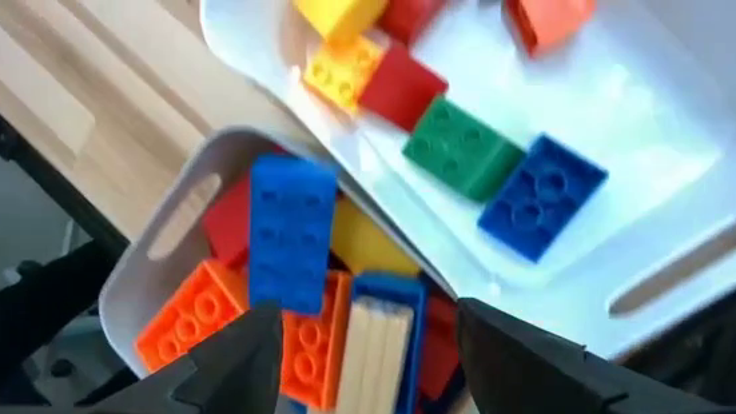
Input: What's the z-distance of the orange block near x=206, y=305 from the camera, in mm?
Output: About 207 mm
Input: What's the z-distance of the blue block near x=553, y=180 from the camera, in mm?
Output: About 192 mm
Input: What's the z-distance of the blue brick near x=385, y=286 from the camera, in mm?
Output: About 195 mm
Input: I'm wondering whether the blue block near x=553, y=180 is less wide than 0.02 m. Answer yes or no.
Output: No
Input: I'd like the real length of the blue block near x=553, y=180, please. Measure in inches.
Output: About 1.9 in
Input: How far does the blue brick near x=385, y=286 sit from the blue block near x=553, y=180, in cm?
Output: About 8.8 cm
